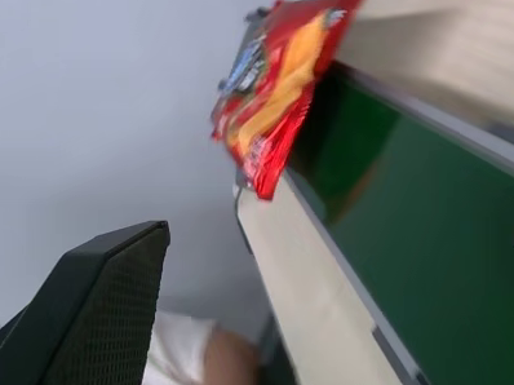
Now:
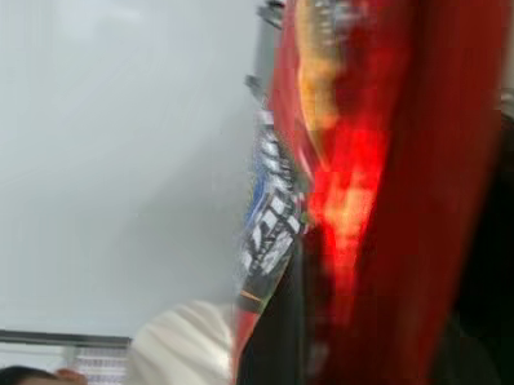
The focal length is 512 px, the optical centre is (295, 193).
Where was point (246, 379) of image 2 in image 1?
on the gripper
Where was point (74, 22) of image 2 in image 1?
out of view
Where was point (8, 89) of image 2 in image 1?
out of view
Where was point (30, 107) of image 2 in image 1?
out of view
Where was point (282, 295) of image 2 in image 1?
on the gripper
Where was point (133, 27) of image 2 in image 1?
out of view
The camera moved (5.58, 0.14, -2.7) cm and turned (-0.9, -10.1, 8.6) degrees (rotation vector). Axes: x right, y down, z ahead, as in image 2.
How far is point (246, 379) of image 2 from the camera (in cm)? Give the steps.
Match in image 1: it moves with the camera, so can't triangulate
Depth by eye ≈ 6.3 cm
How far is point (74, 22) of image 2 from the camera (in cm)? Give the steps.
Match in image 1: out of view, so can't triangulate
Depth by eye ≈ 83.9 cm
